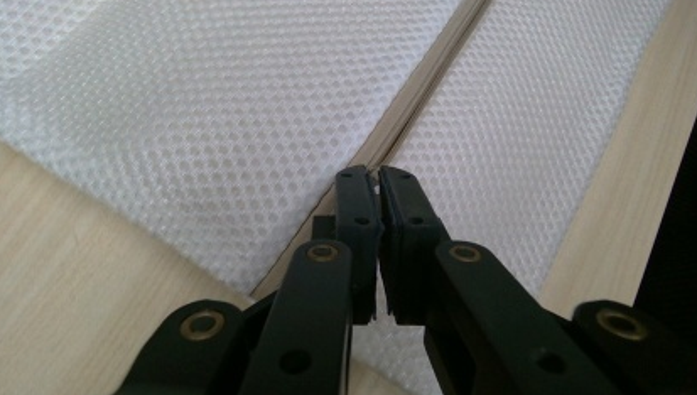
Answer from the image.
- Which one is less deep in the scene, the surface at (x=564, y=338) or the surface at (x=262, y=225)?
= surface at (x=564, y=338)
- Distance from camera: which is greater, the surface at (x=49, y=43) or the surface at (x=395, y=304)?
= surface at (x=49, y=43)
- Judging by depth only, is the surface at (x=309, y=272) nearer to the viewer than the surface at (x=66, y=279)?
= Yes
- Estimate the distance from the camera to the surface at (x=16, y=100). [cm] Round it. Just the number.
= 12
